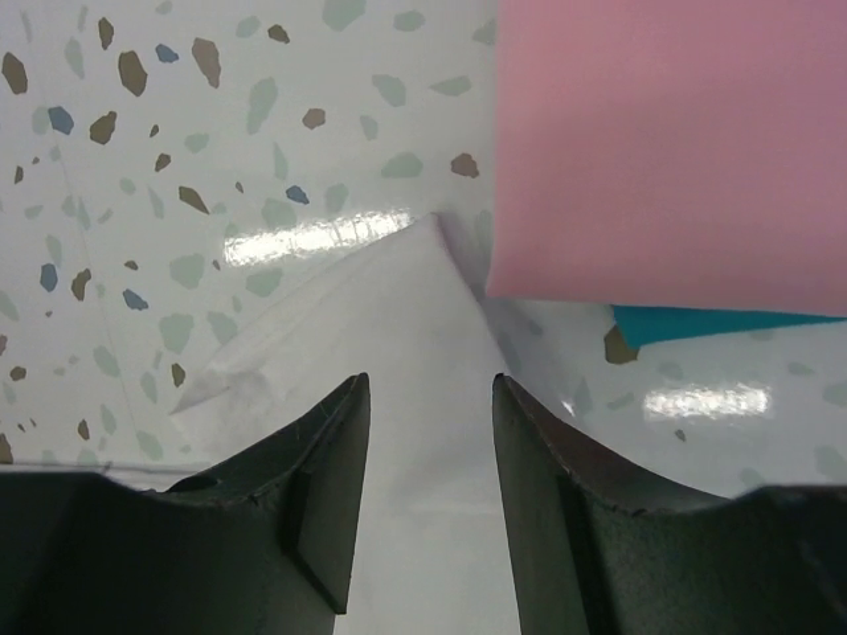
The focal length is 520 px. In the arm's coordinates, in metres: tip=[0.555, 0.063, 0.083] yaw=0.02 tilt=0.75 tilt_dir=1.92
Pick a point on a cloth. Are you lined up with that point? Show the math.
Cloth: at (671, 131)
Going straight down, the gripper lands at: (478, 342)
Gap right in the picture: about 0.061 m
Gap up in the picture: about 0.072 m
Picture right, in the arm's axes = (cos(yaw), sin(yaw)) = (cos(0.02), sin(0.02)) = (1.000, 0.020)
Picture up, in the arm's axes = (-sin(yaw), cos(yaw)) = (-0.020, 1.000)
Move = gap right * picture right + gap up * picture up = 0.061 * (1.000, 0.020) + 0.072 * (-0.020, 1.000) = (0.060, 0.073) m
New position = tip + move = (0.555, 0.063) + (0.060, 0.073) = (0.615, 0.136) m
Length of the move = sqrt(0.060^2 + 0.073^2) = 0.094 m
Lined up (within 0.02 m)? 0.094 >= 0.02, so no
